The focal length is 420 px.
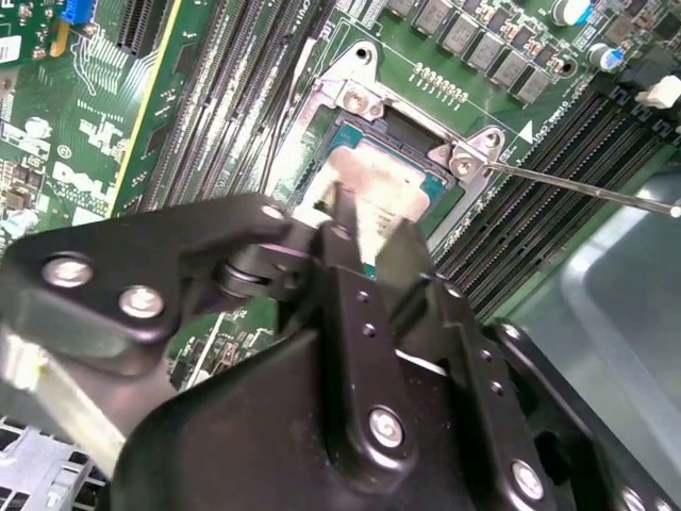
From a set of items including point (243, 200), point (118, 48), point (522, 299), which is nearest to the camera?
point (243, 200)

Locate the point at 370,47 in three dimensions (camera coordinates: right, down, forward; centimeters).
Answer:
(1.1, -6.8, 13.9)

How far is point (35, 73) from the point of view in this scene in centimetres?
14.8

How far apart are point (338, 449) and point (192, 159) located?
130 mm

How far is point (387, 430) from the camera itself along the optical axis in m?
0.06

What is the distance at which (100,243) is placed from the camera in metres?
0.07

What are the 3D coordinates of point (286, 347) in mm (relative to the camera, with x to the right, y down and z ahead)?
(-10, 18, 80)

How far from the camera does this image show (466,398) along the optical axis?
8.4 cm

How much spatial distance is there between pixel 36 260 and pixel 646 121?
17.4 centimetres

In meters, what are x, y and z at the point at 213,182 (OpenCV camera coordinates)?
(-0.049, -0.027, 0.166)

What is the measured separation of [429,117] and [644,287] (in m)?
0.10

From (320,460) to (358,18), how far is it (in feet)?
0.43

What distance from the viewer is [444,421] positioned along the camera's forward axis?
0.267ft

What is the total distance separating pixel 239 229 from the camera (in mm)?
101

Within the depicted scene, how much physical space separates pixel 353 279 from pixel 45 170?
146 mm

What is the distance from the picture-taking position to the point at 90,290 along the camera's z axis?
6.5cm

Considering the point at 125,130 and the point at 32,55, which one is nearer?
the point at 32,55

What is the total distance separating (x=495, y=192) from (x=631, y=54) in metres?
0.06

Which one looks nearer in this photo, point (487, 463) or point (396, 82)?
point (487, 463)

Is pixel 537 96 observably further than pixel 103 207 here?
No

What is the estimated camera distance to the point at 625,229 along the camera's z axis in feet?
0.55

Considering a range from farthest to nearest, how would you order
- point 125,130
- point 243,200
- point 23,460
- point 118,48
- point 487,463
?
point 23,460, point 125,130, point 118,48, point 243,200, point 487,463

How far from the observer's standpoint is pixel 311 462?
0.200 ft
